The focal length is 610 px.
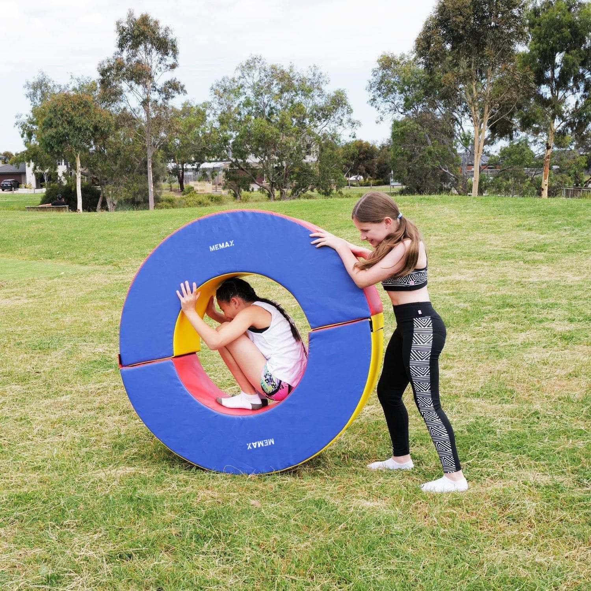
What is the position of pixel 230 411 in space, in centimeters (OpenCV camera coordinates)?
(-39, 69, 361)

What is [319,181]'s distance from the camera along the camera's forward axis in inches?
1547

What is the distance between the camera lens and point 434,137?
3819 cm

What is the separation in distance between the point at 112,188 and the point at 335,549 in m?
41.8

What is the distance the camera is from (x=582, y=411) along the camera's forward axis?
427 cm

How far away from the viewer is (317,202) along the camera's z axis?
63.7ft

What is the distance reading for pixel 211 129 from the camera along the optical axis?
3859 cm

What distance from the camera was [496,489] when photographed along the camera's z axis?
3.23 meters

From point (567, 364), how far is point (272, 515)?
3.50 meters

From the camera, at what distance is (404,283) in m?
3.23

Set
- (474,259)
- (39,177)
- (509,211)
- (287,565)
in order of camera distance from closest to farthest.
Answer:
1. (287,565)
2. (474,259)
3. (509,211)
4. (39,177)

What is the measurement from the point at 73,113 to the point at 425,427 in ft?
112

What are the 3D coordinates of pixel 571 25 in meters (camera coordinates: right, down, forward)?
(13.78, -13.44, 30.34)

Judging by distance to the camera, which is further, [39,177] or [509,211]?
[39,177]

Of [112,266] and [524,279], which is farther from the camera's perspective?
[112,266]

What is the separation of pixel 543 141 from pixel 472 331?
33.7m

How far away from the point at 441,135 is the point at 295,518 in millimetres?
37743

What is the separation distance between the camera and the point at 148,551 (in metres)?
2.70

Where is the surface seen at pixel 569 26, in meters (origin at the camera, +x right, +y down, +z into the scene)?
(13.66, -13.41, 30.39)

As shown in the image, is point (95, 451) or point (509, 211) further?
point (509, 211)

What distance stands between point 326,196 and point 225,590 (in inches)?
1495

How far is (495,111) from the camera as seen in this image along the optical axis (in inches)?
1185

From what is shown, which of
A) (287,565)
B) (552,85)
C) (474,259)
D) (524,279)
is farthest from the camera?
(552,85)
